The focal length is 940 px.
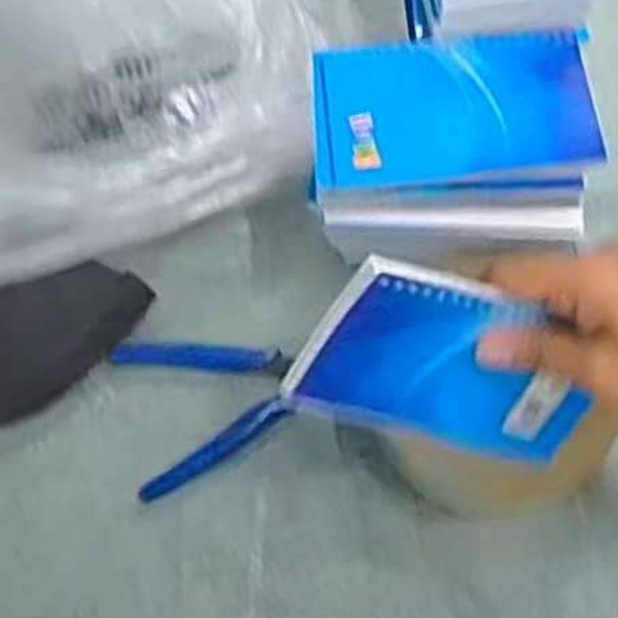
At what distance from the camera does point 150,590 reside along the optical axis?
0.489 meters

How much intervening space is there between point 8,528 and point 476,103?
0.323 m

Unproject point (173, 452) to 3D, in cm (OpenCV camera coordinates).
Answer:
(-7.1, 7.6, 51.4)

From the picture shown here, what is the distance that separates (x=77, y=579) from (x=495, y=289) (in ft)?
0.889

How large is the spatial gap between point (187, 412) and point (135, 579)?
0.089 m

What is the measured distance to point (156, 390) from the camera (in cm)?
52.6

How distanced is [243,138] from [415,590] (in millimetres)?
254

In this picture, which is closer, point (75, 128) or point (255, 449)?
point (255, 449)

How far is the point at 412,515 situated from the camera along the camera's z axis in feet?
1.614

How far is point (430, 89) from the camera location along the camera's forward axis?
0.459 metres

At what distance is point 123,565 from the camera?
49.4 cm

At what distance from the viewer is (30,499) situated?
0.507 meters

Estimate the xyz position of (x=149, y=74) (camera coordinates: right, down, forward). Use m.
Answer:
(-0.101, -0.151, 0.608)

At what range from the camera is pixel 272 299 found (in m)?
0.542

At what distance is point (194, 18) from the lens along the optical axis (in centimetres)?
55.6

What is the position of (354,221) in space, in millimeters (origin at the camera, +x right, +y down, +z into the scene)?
(23, -44, 462)

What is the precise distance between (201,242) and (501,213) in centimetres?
19.1

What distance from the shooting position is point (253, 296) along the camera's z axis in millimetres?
543

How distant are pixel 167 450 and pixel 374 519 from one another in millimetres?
117
